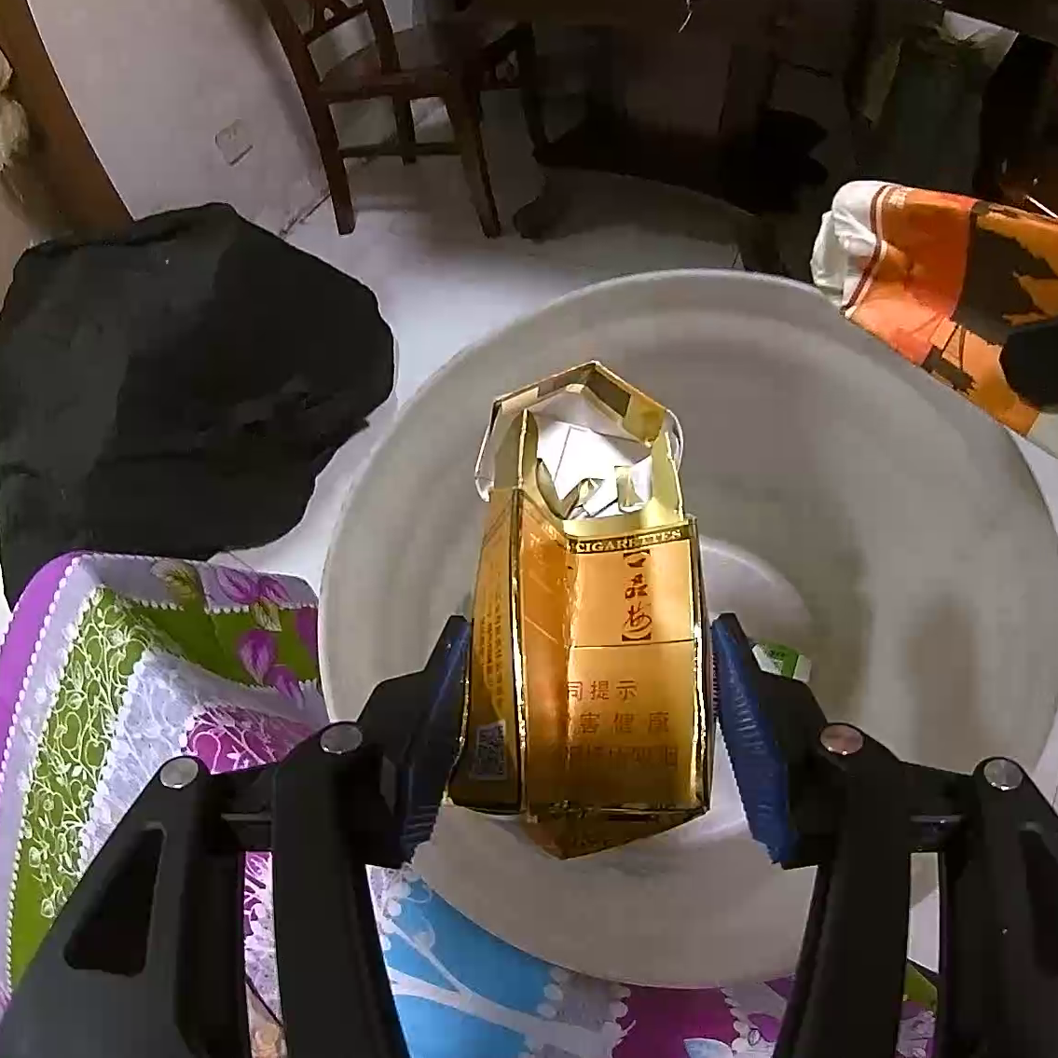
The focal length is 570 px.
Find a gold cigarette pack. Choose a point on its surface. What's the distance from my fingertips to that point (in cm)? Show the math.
Where the fingertips would meet: at (591, 630), depth ≈ 13.1 cm
Gold cigarette pack: at (596, 648), depth ≈ 10.8 cm
Forward = object depth - fingertip depth = 10.8 - 13.1 = -2.3 cm
Right of the fingertips ≈ 0.1 cm
Down from the fingertips ≈ -0.2 cm
Distance = √(forward² + right² + down²) = √((-2.3)² + 0.1² + (-0.2)²) = 2.3 cm
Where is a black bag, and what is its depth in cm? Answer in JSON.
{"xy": [176, 376], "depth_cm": 68.5}
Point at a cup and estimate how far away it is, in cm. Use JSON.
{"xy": [968, 295], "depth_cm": 9.7}
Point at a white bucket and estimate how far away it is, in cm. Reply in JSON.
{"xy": [922, 515], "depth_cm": 22.0}
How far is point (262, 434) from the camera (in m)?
0.774
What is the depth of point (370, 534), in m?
0.178
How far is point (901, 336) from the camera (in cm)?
11.3
